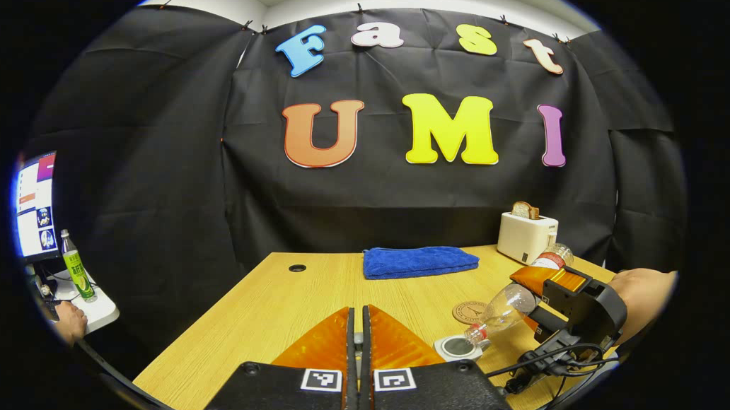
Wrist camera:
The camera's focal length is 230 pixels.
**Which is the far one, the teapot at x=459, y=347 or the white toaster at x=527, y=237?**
white toaster

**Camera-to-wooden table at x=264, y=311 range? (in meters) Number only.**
0.370

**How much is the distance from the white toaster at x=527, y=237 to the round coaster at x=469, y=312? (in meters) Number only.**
0.359

